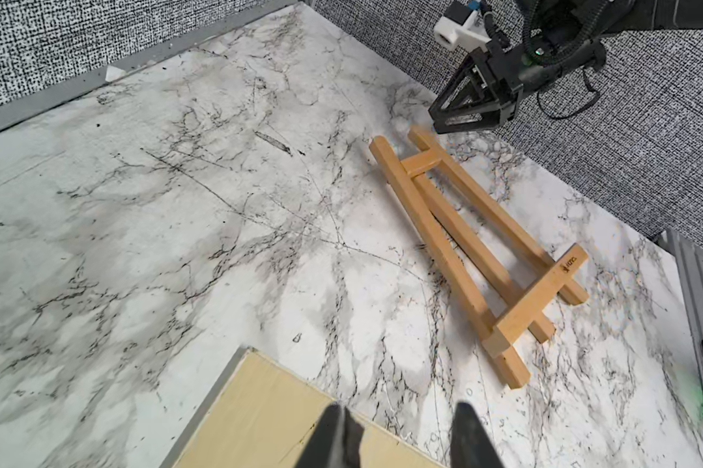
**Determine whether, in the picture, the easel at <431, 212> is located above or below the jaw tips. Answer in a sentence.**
In the picture, the easel at <431, 212> is above the jaw tips.

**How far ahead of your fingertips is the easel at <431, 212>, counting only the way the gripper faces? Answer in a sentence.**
The easel at <431, 212> lies ahead of the gripper tips, along the gripper axis, by 34.7 cm.

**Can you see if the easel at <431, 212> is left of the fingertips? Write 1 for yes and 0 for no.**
0

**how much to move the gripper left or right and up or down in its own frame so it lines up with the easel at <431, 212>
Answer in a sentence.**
The in-plane displacement from the gripper axis to the easel at <431, 212> amounts to 4.8 cm right and 16.3 cm down.

